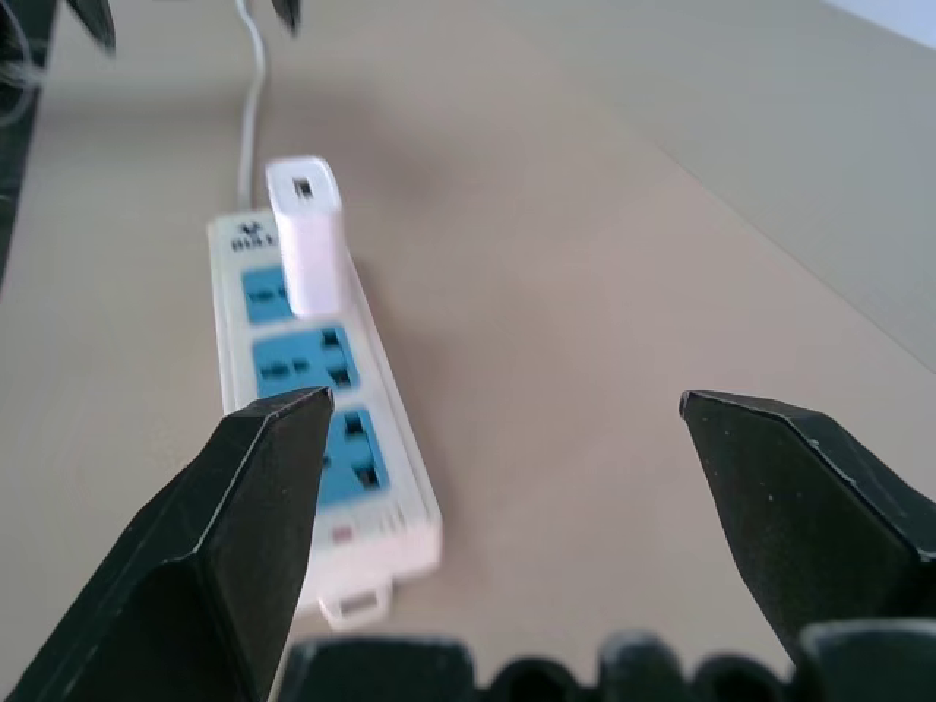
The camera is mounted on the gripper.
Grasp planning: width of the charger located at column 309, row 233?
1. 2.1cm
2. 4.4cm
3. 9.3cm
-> 1.
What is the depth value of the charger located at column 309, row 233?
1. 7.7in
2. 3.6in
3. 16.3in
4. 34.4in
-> 1.
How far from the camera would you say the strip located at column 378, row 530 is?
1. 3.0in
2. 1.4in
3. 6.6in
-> 3.
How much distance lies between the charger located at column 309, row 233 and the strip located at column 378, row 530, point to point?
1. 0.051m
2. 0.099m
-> 2.
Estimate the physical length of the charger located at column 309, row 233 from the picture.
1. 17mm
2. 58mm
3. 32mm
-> 2.
